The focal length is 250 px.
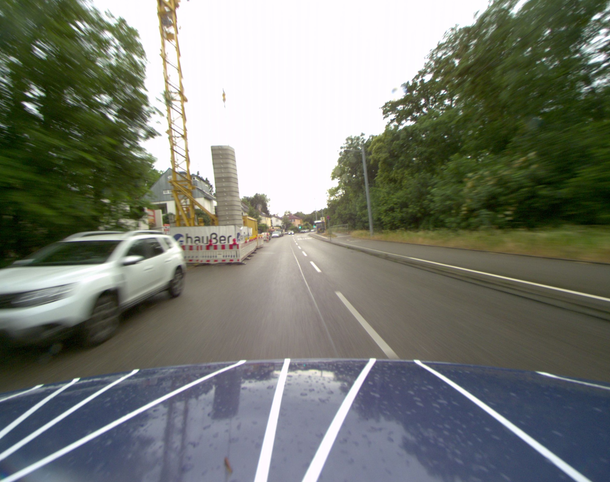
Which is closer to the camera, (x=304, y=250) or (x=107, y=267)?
(x=107, y=267)

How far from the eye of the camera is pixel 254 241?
729 inches

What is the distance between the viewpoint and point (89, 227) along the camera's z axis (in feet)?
25.4

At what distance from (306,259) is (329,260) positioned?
139cm

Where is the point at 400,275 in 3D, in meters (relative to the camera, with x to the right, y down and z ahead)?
(3.13, 1.12, 8.66)

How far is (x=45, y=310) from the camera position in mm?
2995

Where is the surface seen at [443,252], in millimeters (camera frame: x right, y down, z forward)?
(6096, 479, 11687)

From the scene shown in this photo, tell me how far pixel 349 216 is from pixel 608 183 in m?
29.9

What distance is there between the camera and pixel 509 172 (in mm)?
11413

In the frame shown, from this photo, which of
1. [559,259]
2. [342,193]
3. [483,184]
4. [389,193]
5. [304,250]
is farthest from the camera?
[342,193]

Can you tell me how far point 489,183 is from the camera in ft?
41.3

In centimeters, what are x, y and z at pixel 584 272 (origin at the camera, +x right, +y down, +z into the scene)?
(664, 73, 654)

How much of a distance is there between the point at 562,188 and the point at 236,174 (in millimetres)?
14870

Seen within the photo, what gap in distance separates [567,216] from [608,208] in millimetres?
1233

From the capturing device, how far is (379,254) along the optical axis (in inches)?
533

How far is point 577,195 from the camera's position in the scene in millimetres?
9696

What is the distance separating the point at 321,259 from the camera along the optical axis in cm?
1348

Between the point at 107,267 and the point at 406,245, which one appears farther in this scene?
the point at 406,245

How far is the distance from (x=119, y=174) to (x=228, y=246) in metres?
5.56

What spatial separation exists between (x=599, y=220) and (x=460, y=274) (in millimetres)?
6084

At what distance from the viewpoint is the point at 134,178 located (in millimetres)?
8360

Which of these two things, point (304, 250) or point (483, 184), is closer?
point (483, 184)

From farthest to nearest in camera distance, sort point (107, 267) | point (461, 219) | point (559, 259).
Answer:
point (461, 219)
point (559, 259)
point (107, 267)
